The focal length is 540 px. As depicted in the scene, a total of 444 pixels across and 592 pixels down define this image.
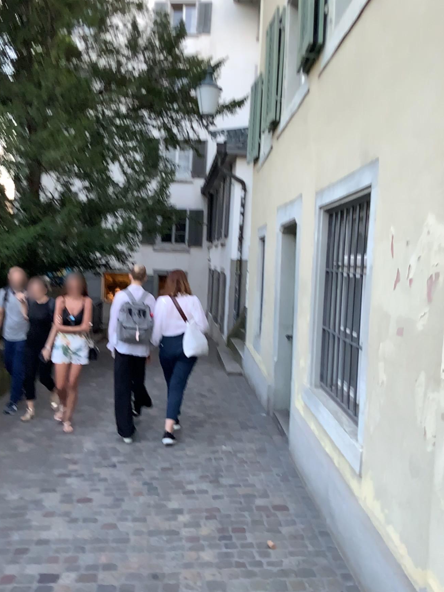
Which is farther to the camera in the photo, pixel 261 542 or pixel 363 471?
pixel 261 542

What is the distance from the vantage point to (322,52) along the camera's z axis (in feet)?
12.2

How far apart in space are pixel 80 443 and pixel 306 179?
303 cm

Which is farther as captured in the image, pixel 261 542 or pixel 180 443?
pixel 180 443

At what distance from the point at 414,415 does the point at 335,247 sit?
5.98ft

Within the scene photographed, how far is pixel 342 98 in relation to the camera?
132 inches

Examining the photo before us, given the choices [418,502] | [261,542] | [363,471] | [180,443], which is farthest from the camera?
[180,443]

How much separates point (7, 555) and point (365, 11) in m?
3.52

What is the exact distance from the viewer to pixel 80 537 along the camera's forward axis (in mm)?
3088

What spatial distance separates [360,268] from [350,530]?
4.72 ft

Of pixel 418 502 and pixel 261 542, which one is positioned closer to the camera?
pixel 418 502

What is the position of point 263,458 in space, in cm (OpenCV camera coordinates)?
(34, 133, 442)

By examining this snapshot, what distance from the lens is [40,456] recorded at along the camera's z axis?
4.46 meters

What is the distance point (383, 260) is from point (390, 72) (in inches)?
34.6

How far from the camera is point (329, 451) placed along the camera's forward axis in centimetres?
337

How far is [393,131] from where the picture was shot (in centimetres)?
247

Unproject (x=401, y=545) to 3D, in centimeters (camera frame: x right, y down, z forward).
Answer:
(71, 99, 217)

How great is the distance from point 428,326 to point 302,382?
2.42 metres

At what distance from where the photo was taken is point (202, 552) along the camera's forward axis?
2.94 metres

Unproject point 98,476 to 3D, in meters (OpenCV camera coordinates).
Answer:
(-0.92, 1.34, 4.02)

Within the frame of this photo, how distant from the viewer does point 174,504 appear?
3542 millimetres

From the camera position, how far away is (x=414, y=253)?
7.27 ft

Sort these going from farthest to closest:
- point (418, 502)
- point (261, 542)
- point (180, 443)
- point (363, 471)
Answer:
point (180, 443) > point (261, 542) > point (363, 471) > point (418, 502)
